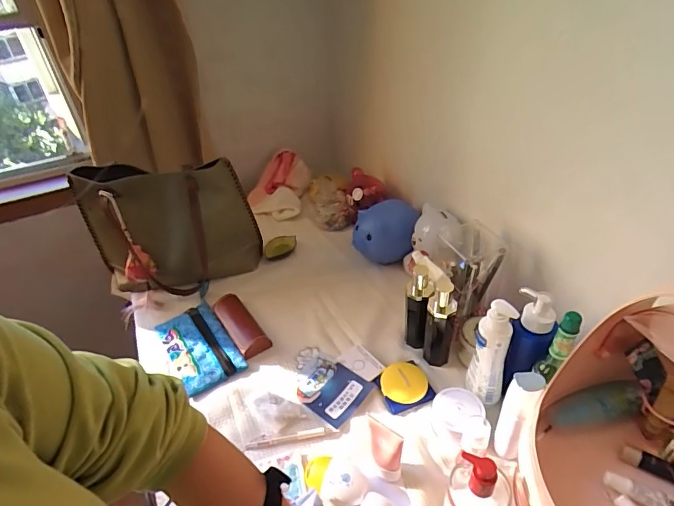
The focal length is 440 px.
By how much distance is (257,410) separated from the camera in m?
0.74

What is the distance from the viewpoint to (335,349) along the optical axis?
82.9 centimetres

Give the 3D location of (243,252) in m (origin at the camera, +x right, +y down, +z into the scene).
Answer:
(-0.221, -0.001, 1.042)

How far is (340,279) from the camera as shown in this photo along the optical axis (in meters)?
1.00

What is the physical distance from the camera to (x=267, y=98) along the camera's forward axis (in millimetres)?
1236

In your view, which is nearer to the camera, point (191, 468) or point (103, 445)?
point (103, 445)

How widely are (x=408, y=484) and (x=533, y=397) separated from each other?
21.8 cm

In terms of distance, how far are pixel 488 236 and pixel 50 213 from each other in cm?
99.1

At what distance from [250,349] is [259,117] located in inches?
31.67

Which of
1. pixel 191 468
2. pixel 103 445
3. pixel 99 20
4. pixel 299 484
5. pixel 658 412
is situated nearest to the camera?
pixel 103 445

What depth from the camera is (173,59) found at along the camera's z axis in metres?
0.94

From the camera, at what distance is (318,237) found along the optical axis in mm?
1112

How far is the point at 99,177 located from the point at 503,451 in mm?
837

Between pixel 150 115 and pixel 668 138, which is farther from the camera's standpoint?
pixel 150 115

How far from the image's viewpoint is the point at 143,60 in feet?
3.12

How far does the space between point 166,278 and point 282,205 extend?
1.119 ft

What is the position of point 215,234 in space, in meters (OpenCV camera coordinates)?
(-0.274, -0.042, 1.002)

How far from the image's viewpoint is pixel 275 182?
118.6 centimetres

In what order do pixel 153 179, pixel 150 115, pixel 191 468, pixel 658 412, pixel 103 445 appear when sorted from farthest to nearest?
pixel 150 115, pixel 153 179, pixel 658 412, pixel 191 468, pixel 103 445

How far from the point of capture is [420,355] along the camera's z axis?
81.7 centimetres

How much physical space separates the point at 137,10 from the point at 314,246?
612 mm

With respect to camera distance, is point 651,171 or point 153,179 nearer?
point 651,171

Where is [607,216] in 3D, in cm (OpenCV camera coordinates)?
(39.2, -5.3, 64.2)
